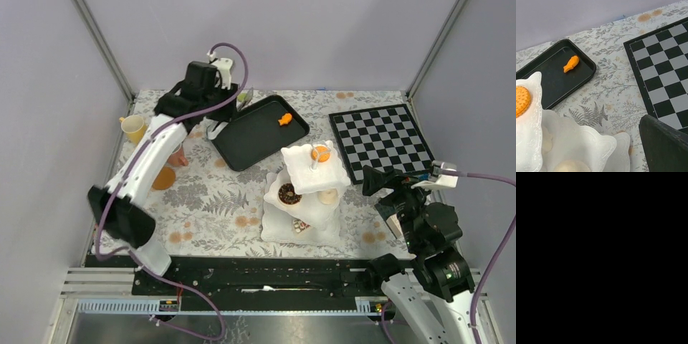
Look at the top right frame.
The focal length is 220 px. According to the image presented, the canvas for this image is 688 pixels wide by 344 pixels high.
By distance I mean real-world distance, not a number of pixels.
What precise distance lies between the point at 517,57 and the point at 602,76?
0.405m

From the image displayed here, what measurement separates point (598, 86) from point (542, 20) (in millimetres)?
347

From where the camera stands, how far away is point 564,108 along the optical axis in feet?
1.929

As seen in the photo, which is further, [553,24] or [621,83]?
[553,24]

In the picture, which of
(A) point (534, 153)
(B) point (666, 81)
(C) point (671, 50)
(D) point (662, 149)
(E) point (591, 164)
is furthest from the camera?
(C) point (671, 50)

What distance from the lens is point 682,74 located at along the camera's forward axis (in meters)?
0.505

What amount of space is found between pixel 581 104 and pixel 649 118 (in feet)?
1.469

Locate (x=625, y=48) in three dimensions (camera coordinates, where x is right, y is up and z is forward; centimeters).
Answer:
(6.3, 10.3, 62.4)

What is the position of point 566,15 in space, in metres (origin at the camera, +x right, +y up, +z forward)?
(-0.122, 0.240, 0.749)

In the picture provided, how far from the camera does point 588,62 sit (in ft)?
2.117

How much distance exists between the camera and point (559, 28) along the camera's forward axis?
0.788 meters

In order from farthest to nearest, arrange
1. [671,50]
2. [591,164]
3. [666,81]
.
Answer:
[671,50] > [666,81] > [591,164]

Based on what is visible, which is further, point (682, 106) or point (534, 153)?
point (682, 106)

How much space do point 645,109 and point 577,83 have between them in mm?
219

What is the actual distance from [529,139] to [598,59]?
0.462 meters

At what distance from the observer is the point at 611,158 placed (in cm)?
43.7

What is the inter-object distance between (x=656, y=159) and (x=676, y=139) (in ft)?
0.086

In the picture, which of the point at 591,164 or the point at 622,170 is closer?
the point at 591,164

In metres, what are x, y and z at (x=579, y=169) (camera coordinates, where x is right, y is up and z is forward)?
(-0.031, -0.116, 0.300)

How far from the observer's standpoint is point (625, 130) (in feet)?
1.604

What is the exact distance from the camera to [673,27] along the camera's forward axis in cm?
61.0

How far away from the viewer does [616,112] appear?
1.722 feet

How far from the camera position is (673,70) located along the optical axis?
520 mm
